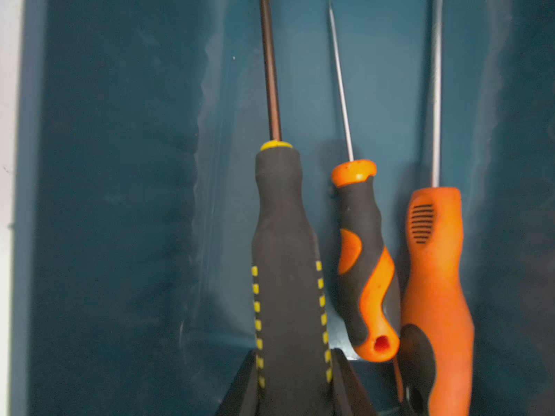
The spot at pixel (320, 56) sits 116 mm from the camera.
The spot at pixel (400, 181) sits 114 mm from the camera.
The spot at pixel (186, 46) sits 100 mm from the camera.
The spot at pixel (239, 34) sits 117 mm from the camera.
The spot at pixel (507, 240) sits 99 mm from the camera.
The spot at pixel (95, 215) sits 71 mm from the camera.
